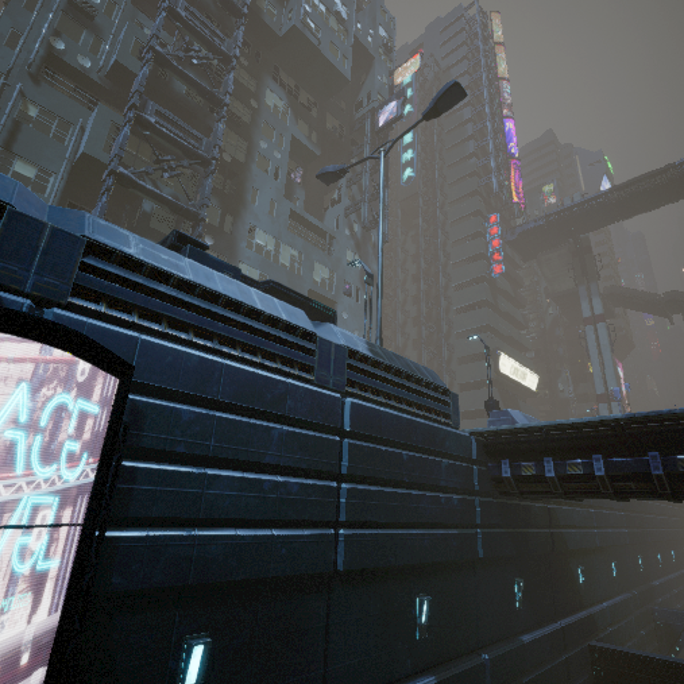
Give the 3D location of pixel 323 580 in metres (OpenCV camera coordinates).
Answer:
(-0.36, 4.73, 8.59)

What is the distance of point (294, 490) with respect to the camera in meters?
8.32

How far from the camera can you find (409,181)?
57.6m

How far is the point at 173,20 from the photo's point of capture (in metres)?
24.0

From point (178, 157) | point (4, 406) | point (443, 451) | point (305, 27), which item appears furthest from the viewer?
point (305, 27)

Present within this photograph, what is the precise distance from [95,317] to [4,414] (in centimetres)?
179

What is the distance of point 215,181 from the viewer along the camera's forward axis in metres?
26.7

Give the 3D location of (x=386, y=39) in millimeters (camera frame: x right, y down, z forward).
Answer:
(4445, -29752, 42241)

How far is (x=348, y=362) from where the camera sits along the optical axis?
35.4 feet

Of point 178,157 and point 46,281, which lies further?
point 178,157

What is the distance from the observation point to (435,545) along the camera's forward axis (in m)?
11.1

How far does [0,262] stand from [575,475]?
1405 cm

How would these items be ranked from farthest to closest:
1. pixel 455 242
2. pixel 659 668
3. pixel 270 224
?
pixel 455 242 > pixel 270 224 > pixel 659 668

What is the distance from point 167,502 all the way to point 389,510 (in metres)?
5.39

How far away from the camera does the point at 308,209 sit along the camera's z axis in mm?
39400

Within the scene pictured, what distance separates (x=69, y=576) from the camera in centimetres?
519

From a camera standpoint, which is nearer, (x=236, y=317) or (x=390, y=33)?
(x=236, y=317)

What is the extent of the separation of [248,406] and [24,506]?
3.48 metres

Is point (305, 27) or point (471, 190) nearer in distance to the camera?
point (305, 27)

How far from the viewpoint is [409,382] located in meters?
12.6

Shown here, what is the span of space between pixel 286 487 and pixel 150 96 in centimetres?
2436

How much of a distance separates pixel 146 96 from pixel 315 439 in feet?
77.7

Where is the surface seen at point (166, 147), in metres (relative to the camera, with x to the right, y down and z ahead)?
(-9.19, -10.23, 22.97)
